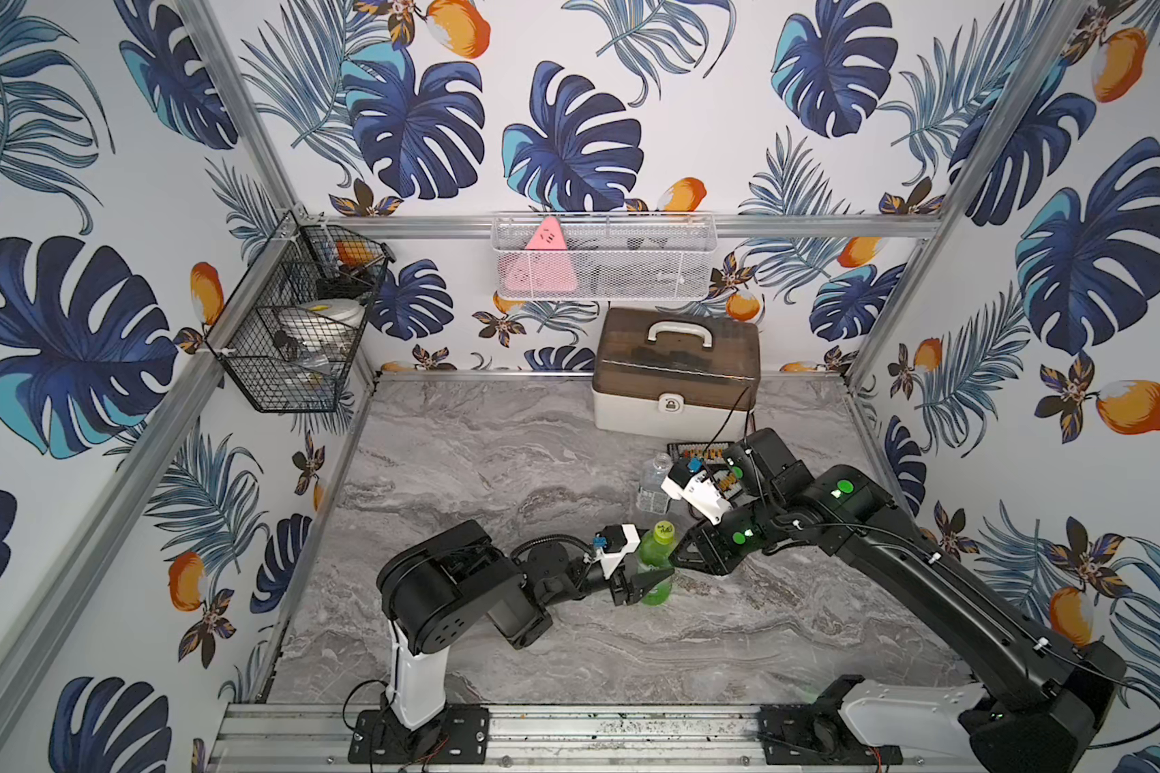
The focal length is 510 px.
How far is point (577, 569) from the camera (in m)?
0.764
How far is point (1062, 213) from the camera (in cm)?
72.0
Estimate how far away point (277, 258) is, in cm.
86.5
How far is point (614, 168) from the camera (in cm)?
88.7
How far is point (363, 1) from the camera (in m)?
0.713
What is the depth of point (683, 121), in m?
0.833
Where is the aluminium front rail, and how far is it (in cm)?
(626, 736), 77.2 cm
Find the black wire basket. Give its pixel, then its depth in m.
(288, 337), 0.841 m
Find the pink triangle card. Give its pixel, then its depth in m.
(545, 265), 0.920 m
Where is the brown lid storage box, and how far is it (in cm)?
(655, 373), 96.8 cm
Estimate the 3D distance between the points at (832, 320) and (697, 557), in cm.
74.2
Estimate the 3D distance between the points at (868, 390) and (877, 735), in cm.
84.2
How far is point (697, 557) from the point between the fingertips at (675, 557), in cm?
3.0
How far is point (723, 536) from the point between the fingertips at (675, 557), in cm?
11.0
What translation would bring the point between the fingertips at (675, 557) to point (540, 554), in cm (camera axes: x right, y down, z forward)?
-18.9, -0.6, -0.7
